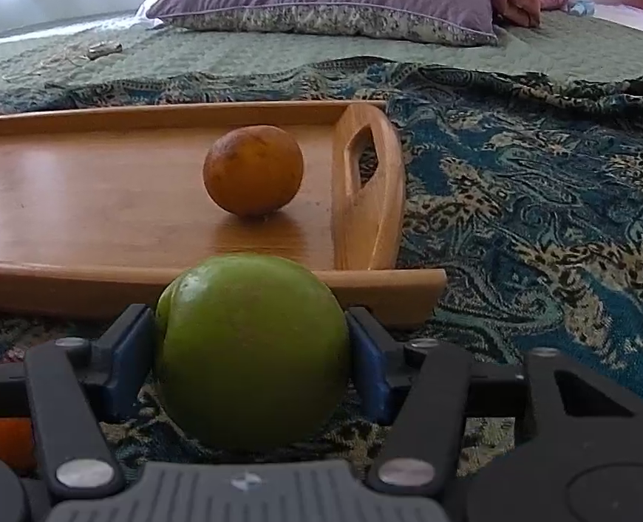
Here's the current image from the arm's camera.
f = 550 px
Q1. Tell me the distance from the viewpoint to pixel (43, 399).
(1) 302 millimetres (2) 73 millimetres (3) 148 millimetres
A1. 2

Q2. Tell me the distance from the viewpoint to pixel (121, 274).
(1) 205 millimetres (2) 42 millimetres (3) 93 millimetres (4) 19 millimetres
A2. 1

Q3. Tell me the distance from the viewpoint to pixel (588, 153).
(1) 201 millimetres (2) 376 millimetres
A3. 2

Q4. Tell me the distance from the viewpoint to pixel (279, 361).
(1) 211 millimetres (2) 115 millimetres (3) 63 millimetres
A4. 2

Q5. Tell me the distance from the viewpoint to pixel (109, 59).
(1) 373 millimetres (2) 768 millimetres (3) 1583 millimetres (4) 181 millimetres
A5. 2

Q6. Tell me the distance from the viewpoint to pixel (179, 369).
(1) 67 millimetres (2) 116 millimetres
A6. 2

